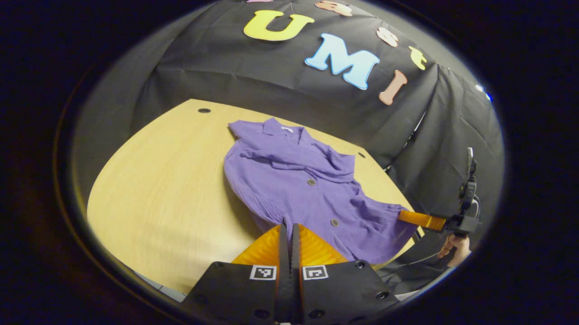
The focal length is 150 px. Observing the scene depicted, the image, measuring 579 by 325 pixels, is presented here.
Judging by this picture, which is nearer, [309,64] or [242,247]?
[242,247]

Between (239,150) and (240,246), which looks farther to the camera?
(239,150)

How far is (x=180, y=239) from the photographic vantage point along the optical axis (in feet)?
0.49

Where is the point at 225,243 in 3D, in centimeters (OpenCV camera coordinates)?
(-10.4, 14.3, 18.5)

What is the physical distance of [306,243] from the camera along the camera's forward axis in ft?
0.33

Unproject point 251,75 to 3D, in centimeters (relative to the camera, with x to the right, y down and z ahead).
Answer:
(-18.8, -49.8, 55.9)

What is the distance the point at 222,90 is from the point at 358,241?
0.90m

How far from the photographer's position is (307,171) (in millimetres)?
407

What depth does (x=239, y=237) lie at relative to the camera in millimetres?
204

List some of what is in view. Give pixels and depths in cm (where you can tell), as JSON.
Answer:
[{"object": "black cloth wall", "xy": [271, 76], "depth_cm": 56.7}, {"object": "wooden table", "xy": [163, 193]}, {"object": "purple buttoned cardigan", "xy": [293, 181], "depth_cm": 36.0}]

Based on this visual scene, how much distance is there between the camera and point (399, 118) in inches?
25.20

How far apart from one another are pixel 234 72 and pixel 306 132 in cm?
50.4

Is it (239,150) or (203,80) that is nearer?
(239,150)

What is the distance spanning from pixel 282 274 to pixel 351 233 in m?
0.26

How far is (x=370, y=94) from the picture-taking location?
1.884 feet

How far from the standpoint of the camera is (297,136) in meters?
0.61

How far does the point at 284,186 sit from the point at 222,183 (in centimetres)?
14.2

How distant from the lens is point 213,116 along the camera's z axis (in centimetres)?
51.3
